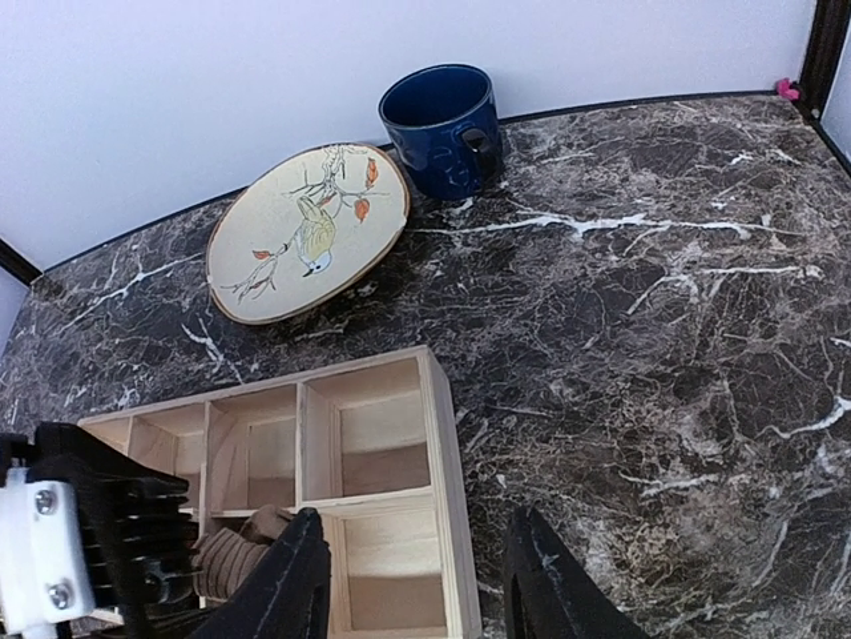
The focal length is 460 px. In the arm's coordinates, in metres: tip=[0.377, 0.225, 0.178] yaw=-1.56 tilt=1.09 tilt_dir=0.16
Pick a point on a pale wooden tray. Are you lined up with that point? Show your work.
Pale wooden tray: pixel (353, 439)
Going straight down, the gripper lands at: (497, 580)
Offset right in the picture ≈ -0.087 m
Offset up in the picture ≈ 0.093 m
Picture right, in the arm's axes = (cos(yaw), sin(yaw)) = (cos(-1.56), sin(-1.56)) = (0.011, -1.000)
Picture up, in the arm's axes = (-sin(yaw), cos(yaw)) = (1.000, 0.011)
Move = offset right * picture right + offset up * picture up = -0.087 * (0.011, -1.000) + 0.093 * (1.000, 0.011) = (0.092, 0.088) m
Target = tip + move = (0.377, 0.225) + (0.092, 0.088) = (0.469, 0.313) m
Distance to move = sqrt(0.092^2 + 0.088^2) = 0.127 m
Lined up (within 0.02 m)? 0.127 >= 0.02, so no
